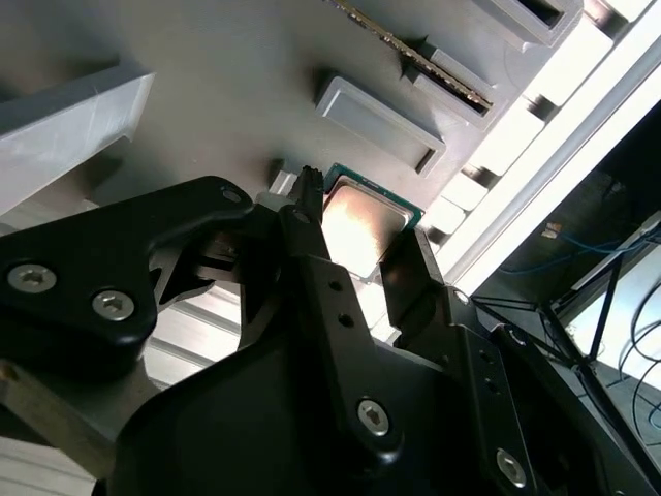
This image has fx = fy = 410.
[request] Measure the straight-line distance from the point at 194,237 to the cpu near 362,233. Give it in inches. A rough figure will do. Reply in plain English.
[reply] Around 3 in.
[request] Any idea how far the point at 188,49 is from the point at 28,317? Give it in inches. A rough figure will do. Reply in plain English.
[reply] ~6 in
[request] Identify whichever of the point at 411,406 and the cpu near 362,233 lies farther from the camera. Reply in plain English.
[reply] That would be the cpu near 362,233.
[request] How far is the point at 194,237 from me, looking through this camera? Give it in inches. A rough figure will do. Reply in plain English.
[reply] Estimated at 4 in.
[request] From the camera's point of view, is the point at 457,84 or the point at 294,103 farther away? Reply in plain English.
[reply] The point at 294,103 sits farther back.
